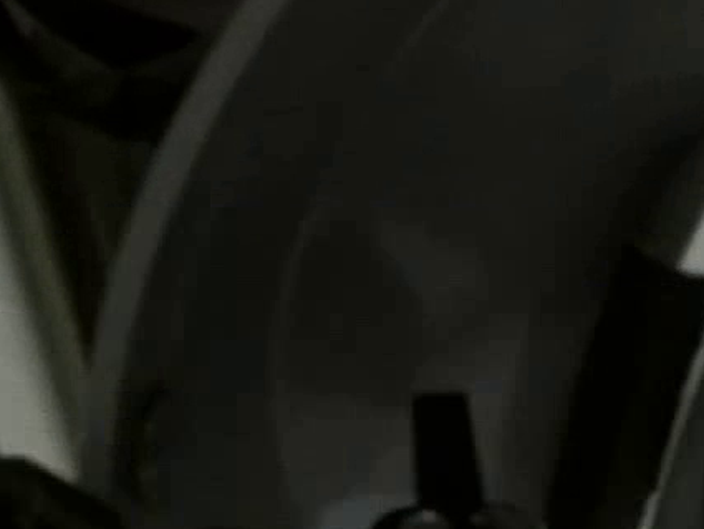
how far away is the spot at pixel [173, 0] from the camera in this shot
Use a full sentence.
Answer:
The depth of the spot at pixel [173, 0] is 0.199 metres.
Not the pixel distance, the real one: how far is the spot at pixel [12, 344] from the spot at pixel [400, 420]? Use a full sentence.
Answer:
The estimated distance from the spot at pixel [400, 420] to the spot at pixel [12, 344] is 0.069 metres.
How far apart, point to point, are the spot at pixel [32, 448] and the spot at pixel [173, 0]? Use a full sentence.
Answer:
The 3D distance between the spot at pixel [32, 448] and the spot at pixel [173, 0] comes to 0.082 metres.
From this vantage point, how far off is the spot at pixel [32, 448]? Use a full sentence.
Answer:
The distance from the camera to the spot at pixel [32, 448] is 0.217 metres.
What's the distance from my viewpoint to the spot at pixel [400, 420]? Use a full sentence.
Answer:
Along the camera's viewing axis, the spot at pixel [400, 420] is 0.191 metres out.
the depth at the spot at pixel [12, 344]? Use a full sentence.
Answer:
The camera is separated from the spot at pixel [12, 344] by 0.210 metres.
